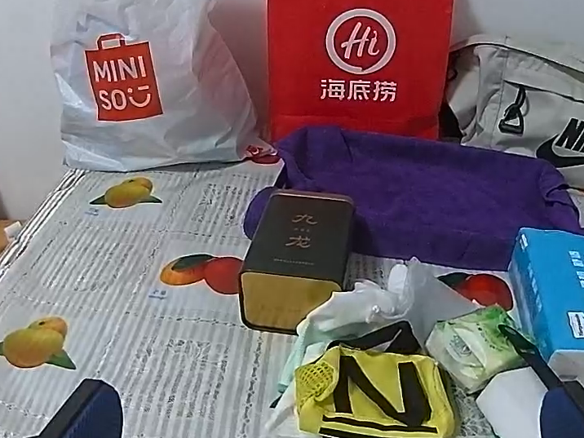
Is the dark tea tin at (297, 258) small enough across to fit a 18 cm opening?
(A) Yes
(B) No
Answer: A
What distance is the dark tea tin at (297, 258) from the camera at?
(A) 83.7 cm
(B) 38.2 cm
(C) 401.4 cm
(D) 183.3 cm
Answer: B
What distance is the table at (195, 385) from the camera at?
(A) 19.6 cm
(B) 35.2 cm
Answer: B
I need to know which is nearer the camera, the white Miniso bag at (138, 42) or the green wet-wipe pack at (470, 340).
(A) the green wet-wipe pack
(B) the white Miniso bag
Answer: A
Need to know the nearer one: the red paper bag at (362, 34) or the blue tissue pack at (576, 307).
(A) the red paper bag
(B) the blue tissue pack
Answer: B
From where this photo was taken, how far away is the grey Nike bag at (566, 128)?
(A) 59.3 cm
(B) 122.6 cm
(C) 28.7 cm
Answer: A
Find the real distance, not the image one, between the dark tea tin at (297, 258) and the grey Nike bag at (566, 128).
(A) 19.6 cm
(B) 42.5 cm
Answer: B
